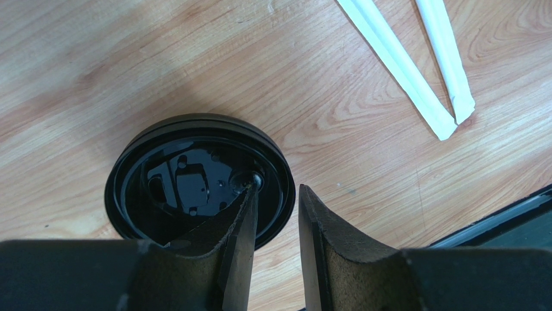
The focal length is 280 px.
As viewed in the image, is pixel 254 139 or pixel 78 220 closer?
pixel 254 139

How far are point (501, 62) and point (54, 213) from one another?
277 millimetres

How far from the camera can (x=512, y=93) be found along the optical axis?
183 mm

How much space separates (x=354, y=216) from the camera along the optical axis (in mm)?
211

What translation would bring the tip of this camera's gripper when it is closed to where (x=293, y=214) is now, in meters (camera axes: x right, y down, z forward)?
(0.010, 0.020, 0.047)

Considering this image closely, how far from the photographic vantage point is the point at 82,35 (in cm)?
11.6

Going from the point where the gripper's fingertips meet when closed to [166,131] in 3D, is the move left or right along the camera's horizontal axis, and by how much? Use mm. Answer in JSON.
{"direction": "left", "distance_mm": 50}

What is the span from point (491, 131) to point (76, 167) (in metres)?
0.264

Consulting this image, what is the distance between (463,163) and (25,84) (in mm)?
266

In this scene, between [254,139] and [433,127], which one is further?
[433,127]

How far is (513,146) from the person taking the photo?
0.210 metres

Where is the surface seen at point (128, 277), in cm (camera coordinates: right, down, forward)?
(-1.7, 1.3, 3.1)

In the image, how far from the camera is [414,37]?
0.148 m

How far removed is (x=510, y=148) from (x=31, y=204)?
31.8 centimetres

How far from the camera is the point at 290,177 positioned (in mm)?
145

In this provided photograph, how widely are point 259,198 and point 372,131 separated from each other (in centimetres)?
8.3

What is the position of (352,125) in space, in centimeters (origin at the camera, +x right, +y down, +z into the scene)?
(4.4, -2.0, 16.9)

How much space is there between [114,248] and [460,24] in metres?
0.185

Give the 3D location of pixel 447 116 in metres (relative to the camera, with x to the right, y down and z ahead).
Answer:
(0.107, -0.026, 0.178)

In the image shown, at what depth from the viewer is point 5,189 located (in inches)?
5.63

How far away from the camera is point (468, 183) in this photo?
0.222 meters

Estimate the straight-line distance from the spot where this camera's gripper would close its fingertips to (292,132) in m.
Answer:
0.037

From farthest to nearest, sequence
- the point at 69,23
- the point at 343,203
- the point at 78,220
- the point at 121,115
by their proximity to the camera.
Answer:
1. the point at 343,203
2. the point at 78,220
3. the point at 121,115
4. the point at 69,23

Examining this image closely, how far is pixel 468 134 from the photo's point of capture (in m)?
0.193

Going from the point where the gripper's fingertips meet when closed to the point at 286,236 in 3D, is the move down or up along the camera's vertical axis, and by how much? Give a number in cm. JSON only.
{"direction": "down", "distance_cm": 3.8}

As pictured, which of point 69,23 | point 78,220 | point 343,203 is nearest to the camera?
point 69,23

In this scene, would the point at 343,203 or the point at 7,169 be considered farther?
the point at 343,203
